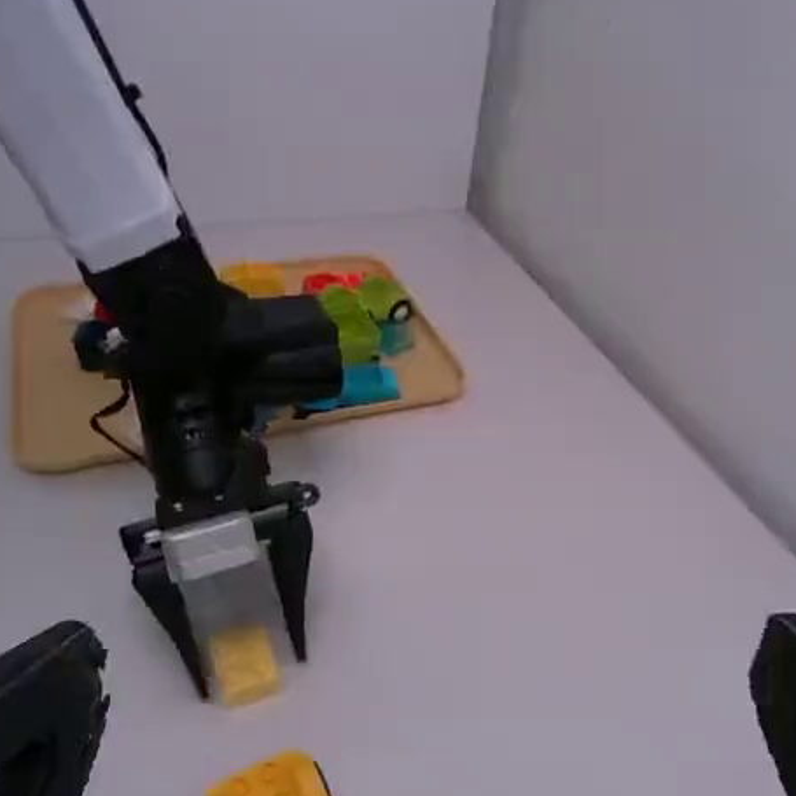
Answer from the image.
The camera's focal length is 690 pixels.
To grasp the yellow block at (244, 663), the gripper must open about 34 mm.
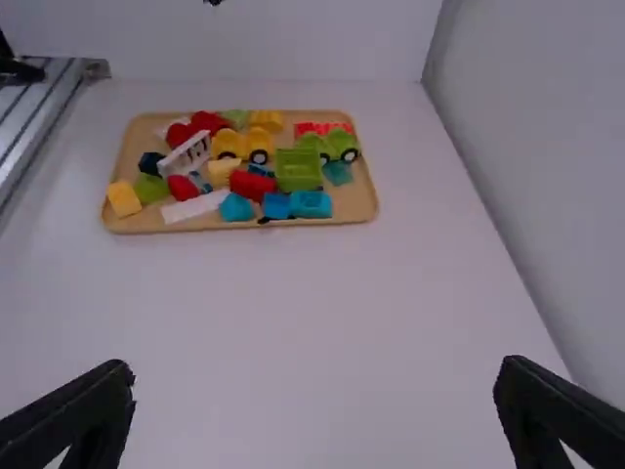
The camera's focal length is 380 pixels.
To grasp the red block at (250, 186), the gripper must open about 34 mm.
